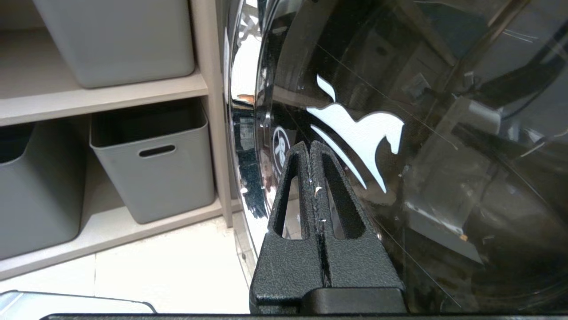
> How far into the scene is the surface at (96, 72), counting from the camera in m? A rough figure will do. Return JSON.
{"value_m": 0.55}
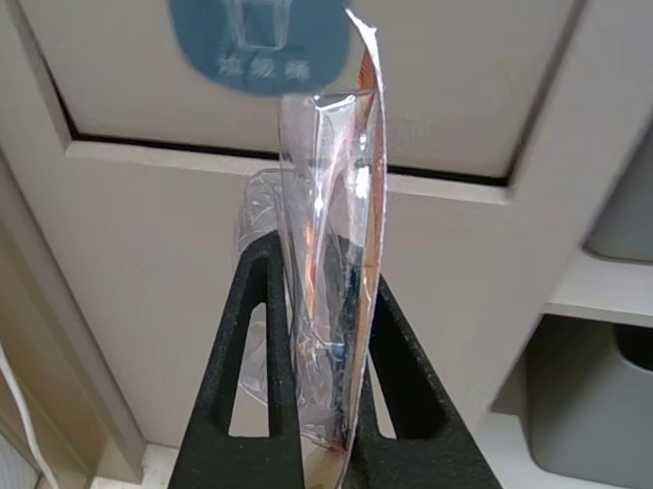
> How far into the scene is the surface at (612, 48), counting from the camera in m? A rough figure will do. Return JSON.
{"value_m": 0.32}
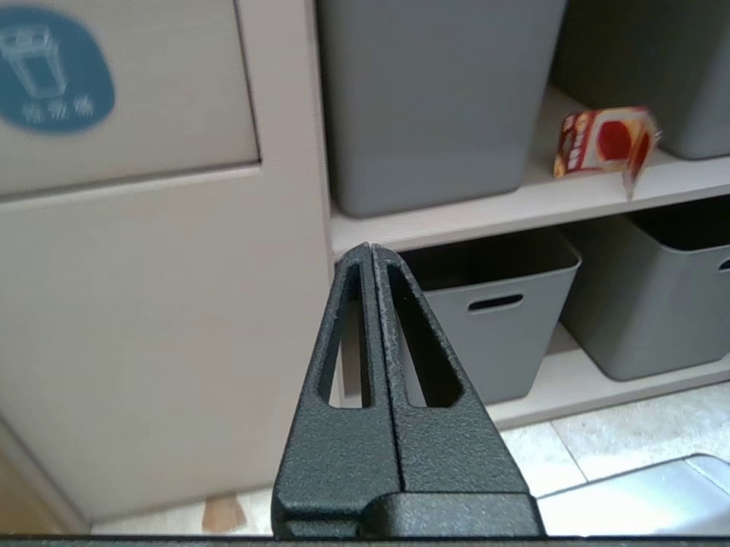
> How far into the scene is the surface at (577, 185), counting from the camera in m? A rough figure will do. Return JSON.
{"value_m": 0.65}
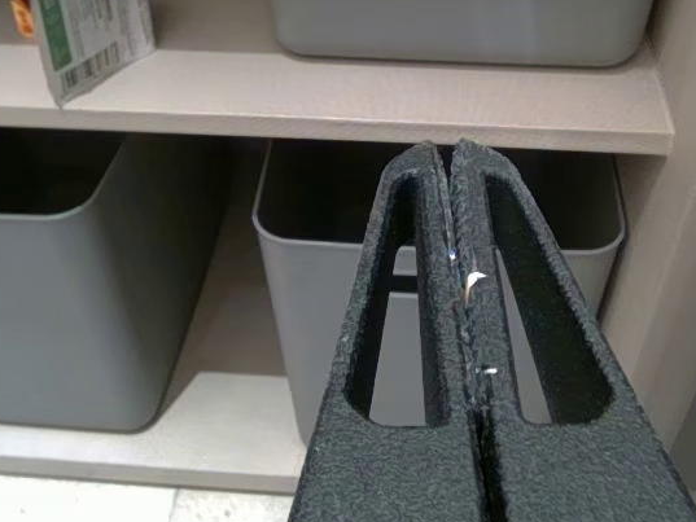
> How far into the scene is the surface at (288, 9), counting from the camera in m? A rough figure will do. Return JSON.
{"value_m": 0.49}
